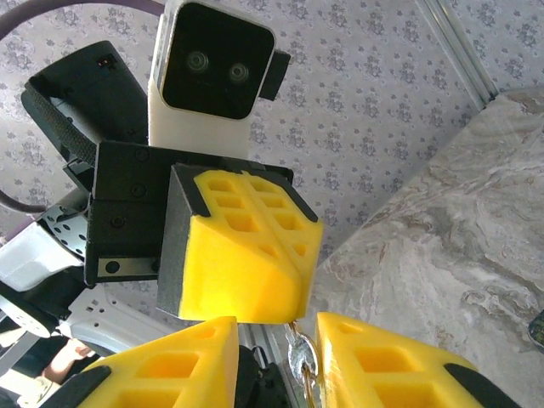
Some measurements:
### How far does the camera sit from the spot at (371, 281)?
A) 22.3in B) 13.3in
A)

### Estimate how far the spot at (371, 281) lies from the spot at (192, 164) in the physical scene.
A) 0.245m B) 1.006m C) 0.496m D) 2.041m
C)

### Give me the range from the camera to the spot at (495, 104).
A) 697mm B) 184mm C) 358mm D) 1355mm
A)

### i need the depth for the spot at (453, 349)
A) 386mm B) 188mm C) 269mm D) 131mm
A)

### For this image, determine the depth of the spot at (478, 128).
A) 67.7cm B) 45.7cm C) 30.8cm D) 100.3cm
A)

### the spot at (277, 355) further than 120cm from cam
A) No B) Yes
A)

